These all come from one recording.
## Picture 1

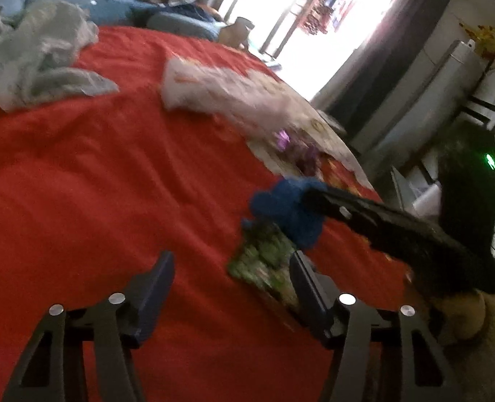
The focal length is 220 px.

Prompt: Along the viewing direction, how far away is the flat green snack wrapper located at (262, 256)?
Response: 15.3 cm

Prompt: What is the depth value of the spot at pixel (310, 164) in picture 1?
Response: 26.0 cm

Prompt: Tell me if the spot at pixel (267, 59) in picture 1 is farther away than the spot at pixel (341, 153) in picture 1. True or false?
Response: true

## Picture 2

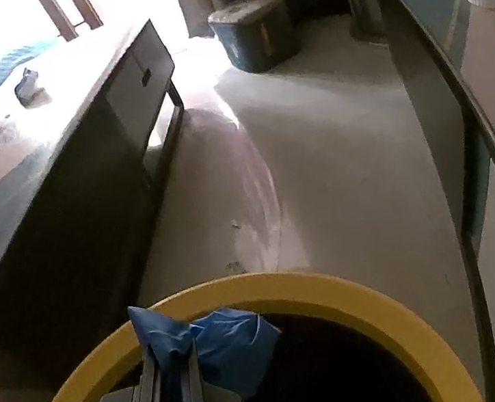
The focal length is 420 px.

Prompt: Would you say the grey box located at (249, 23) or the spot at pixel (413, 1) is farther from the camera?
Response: the grey box located at (249, 23)

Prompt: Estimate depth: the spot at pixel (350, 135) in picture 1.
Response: 200.1 cm

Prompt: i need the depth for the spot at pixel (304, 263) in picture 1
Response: 10.0 cm

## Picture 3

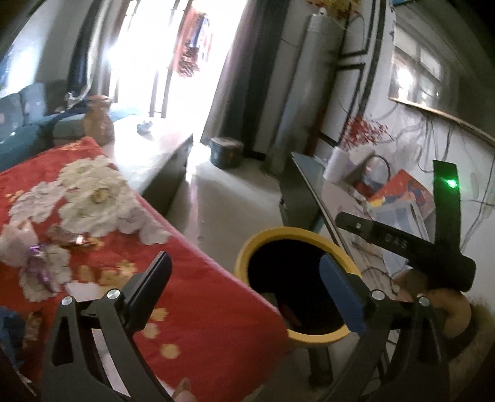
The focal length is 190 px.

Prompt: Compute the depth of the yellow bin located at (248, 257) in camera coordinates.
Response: 32.8 cm

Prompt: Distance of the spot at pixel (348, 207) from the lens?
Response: 76.8 cm

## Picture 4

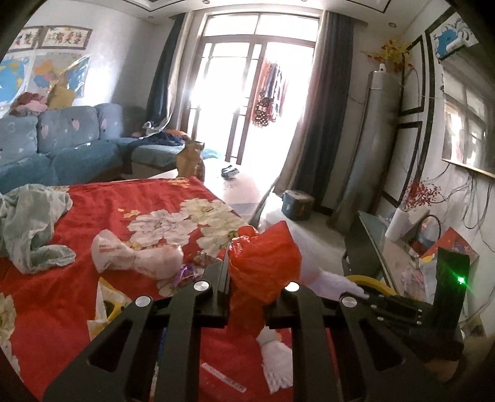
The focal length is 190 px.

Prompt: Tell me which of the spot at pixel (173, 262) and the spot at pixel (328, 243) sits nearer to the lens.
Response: the spot at pixel (173, 262)

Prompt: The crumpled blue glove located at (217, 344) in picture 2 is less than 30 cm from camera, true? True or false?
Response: true

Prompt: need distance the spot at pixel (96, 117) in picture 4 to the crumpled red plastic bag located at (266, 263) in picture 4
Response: 290.1 cm

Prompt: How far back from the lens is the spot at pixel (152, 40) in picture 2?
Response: 135.9 cm

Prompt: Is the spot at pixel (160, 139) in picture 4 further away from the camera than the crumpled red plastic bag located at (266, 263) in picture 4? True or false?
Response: true

